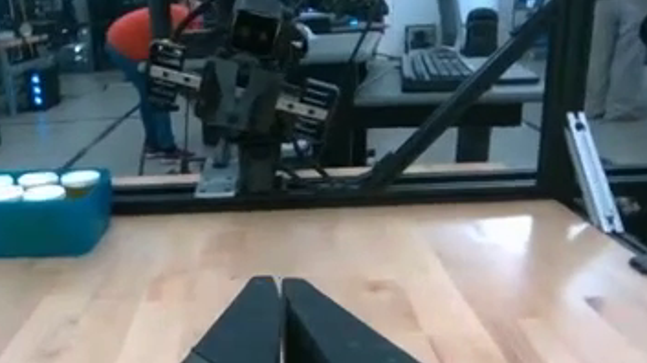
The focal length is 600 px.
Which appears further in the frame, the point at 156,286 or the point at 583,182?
the point at 583,182

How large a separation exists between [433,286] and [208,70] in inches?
10.93

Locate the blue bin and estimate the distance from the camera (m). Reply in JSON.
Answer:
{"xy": [22, 211], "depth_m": 0.579}

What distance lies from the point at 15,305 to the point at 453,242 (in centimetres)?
43.7

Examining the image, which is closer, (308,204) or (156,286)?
(156,286)

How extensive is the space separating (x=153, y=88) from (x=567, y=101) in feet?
1.543

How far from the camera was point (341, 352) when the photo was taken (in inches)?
2.97

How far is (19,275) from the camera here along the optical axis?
0.554m

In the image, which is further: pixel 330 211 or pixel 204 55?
pixel 330 211

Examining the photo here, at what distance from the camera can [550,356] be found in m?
0.442

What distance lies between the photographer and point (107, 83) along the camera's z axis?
4372 mm

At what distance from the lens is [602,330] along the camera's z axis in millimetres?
476

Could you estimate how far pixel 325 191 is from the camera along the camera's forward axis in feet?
2.441

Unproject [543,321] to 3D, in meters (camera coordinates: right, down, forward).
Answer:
(0.169, 0.110, 0.490)

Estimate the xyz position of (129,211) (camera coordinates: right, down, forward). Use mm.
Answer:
(-246, 38, 726)

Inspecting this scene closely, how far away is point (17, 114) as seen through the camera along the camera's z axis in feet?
13.754

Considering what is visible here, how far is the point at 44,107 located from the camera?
426.4 cm

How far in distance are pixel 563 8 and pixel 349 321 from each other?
0.695m
